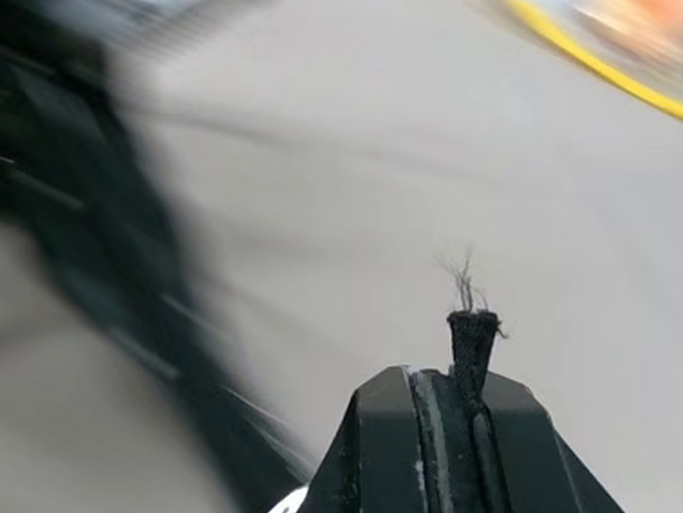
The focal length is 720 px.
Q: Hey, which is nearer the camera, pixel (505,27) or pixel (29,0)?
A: pixel (29,0)
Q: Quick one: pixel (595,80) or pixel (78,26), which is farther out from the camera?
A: pixel (595,80)
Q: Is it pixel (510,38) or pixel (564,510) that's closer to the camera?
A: pixel (564,510)
